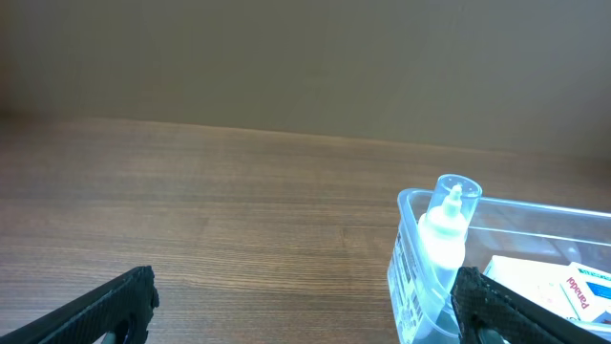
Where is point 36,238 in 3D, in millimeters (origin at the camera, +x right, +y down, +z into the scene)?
(-281, 68, 318)

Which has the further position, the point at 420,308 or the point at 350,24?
the point at 350,24

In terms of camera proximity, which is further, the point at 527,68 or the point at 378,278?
the point at 527,68

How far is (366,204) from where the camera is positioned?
1.423ft

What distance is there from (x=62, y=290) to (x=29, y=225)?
0.387ft

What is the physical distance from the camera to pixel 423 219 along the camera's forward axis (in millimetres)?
242

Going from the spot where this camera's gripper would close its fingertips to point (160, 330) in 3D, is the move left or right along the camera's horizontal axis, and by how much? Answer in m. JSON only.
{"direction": "left", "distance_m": 0.118}

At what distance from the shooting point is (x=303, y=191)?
0.448m

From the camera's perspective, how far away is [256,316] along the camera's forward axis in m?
0.270

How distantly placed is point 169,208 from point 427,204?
0.298 m

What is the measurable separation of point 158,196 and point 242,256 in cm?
15.5

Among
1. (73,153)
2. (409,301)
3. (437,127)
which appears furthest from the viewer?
(437,127)

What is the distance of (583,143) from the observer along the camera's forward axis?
656 millimetres

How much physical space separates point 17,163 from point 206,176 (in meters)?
0.261

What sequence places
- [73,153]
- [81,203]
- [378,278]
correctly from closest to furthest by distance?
[378,278] → [81,203] → [73,153]

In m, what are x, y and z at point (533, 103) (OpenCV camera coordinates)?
(0.443, -0.135, 0.602)

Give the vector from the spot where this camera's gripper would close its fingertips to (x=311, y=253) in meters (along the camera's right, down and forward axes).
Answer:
(0.006, 0.056, 0.247)

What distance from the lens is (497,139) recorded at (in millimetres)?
643

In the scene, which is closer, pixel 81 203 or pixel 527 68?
pixel 81 203

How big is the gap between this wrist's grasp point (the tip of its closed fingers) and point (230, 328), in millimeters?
200

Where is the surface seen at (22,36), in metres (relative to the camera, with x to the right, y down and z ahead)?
(-0.470, -0.224, 0.507)

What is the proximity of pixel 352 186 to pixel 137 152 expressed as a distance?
13.53 inches

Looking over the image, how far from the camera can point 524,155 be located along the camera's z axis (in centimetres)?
64.7

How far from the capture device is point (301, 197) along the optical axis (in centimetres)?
43.3

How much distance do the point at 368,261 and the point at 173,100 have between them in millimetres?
456

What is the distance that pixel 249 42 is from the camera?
526 millimetres

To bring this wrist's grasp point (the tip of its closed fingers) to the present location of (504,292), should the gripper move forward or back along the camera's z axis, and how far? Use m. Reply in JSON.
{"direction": "back", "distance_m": 0.022}
